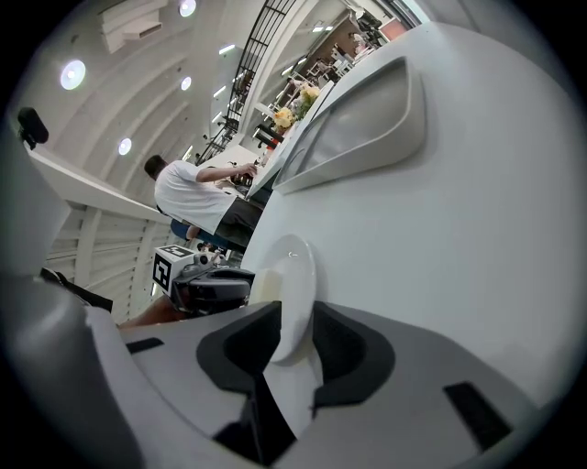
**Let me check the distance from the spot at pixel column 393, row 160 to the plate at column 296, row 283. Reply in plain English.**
I'd say 154 mm.

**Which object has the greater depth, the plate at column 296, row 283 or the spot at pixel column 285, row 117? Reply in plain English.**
The spot at pixel column 285, row 117 is further away.

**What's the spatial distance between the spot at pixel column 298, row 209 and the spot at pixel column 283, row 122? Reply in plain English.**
That's roughly 914 mm.

